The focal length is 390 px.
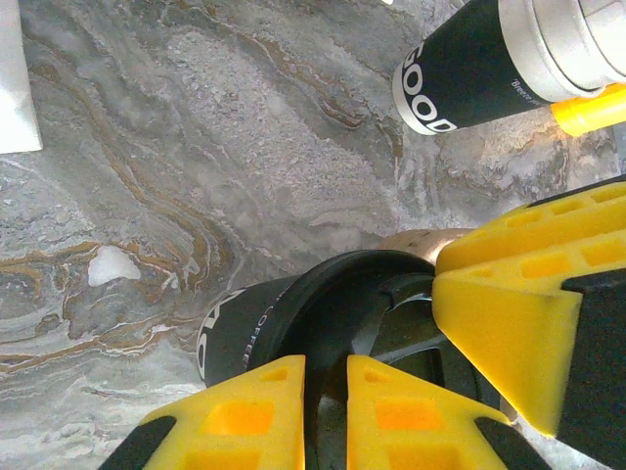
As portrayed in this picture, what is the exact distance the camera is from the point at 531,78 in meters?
0.202

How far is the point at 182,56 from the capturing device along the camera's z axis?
0.202 m

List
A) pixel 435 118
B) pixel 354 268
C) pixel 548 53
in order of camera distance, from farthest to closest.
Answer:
pixel 435 118 > pixel 548 53 > pixel 354 268

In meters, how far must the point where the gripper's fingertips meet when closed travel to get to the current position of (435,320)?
0.037

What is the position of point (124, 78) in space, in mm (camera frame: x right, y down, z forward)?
(-94, -77, 186)

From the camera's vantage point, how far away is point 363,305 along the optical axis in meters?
0.097

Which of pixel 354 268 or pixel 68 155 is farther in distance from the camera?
pixel 68 155

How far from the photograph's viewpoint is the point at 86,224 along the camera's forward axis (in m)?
0.172

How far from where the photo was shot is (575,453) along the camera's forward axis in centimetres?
36.4

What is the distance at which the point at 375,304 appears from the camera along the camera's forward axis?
0.098 meters

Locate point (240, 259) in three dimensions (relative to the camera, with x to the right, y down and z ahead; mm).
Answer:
(-42, 13, 209)

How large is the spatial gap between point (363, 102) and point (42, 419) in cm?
24.8

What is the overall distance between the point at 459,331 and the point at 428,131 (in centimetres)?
21.8

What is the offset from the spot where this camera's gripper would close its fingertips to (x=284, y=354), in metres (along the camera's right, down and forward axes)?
(-0.010, -0.005, 0.002)

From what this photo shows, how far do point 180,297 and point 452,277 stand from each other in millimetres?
139

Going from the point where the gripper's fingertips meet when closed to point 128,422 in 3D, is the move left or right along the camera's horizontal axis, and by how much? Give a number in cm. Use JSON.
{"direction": "left", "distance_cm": 8.8}

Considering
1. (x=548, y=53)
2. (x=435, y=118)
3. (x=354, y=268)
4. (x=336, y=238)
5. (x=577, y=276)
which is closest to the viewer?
(x=577, y=276)

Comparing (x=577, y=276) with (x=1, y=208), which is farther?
(x=1, y=208)

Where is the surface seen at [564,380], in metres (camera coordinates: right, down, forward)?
(0.050, 0.029, 0.077)

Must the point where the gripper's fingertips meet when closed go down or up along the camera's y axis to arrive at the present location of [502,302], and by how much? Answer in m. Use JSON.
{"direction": "up", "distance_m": 0.020}

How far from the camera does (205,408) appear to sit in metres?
0.066

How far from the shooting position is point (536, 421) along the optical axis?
8.1cm

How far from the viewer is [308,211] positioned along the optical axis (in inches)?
9.24

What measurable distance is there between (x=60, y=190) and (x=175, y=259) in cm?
5.8

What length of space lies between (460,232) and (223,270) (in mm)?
125

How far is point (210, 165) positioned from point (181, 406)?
0.157 meters
